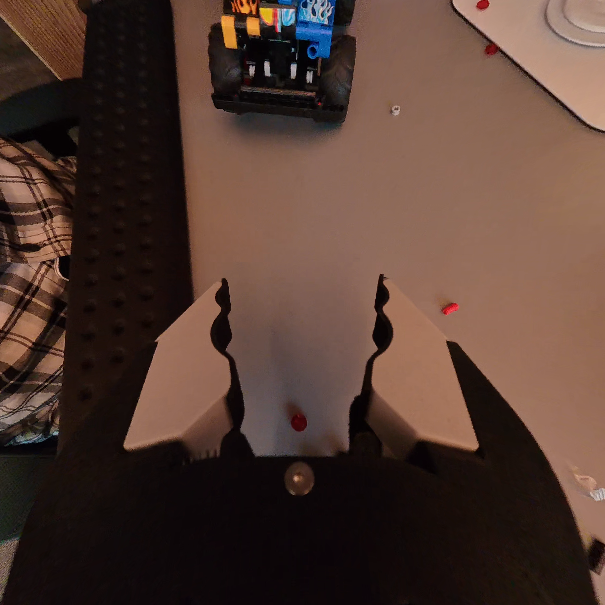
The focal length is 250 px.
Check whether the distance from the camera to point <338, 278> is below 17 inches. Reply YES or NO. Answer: YES
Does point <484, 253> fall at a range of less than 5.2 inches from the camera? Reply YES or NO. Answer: NO
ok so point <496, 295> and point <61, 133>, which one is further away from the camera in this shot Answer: Probably point <61, 133>.
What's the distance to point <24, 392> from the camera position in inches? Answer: The depth is 10.0 inches.
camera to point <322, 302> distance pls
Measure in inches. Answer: Roughly 7.8 inches.
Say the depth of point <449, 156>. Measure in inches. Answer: Roughly 8.6 inches.
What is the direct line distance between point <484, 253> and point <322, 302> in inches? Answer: 5.1 inches or so.
